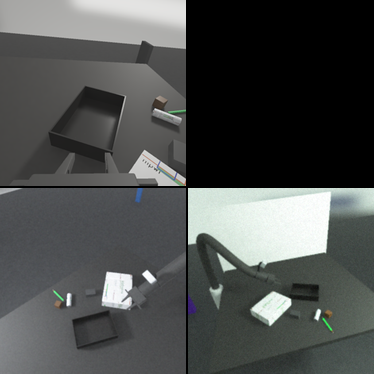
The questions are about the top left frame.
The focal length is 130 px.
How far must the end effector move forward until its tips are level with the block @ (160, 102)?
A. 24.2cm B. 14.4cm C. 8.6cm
A
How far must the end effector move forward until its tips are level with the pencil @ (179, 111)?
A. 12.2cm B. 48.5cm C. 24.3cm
C
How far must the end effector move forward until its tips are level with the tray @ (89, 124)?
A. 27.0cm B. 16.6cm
B
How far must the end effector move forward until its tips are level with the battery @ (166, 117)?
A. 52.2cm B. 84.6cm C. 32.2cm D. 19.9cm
D
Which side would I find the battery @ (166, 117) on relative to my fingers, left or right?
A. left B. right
B
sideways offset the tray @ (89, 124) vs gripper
Left by 1.3cm
